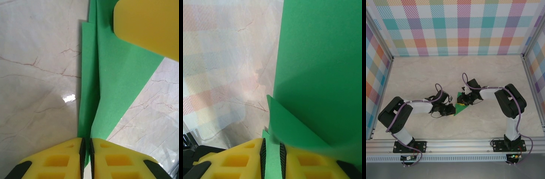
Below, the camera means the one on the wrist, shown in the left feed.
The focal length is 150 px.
The planar move that aligns the end effector with the paper located at column 117, row 82 is 2.0 centimeters to the right and 3.5 centimeters up.
The distance from the camera to the paper located at column 117, row 82 is 9.6 centimeters.
